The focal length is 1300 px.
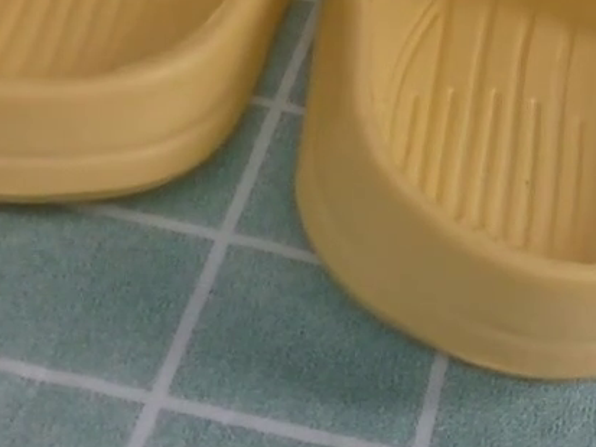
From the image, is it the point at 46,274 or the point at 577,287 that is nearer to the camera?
the point at 577,287

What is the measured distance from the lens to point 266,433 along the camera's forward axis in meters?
0.236

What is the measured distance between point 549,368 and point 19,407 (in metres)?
0.093

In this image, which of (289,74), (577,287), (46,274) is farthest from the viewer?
(289,74)

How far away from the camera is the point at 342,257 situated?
23.9 centimetres

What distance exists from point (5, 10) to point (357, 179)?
3.54 inches

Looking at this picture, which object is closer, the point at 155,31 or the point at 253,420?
the point at 253,420

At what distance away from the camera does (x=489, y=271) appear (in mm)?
225

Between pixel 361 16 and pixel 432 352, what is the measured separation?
0.072 metres

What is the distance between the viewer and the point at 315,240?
0.244m

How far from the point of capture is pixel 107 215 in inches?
10.49

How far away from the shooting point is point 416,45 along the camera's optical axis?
0.289 m

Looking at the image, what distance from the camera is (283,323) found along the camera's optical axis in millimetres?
253

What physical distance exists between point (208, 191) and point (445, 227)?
0.065 meters

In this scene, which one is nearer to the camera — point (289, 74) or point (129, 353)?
point (129, 353)

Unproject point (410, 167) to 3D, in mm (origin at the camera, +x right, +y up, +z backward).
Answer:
(23, 11, -262)

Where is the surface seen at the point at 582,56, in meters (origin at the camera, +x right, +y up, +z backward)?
(0.065, 0.038, -0.292)

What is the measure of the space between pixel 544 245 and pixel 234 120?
70 millimetres

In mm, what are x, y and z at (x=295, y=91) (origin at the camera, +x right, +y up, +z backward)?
(-1, 30, -294)

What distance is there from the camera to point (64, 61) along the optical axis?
0.272m

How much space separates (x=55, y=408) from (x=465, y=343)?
72mm

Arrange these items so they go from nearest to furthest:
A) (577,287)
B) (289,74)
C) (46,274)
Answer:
(577,287), (46,274), (289,74)

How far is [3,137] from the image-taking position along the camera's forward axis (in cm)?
24.0
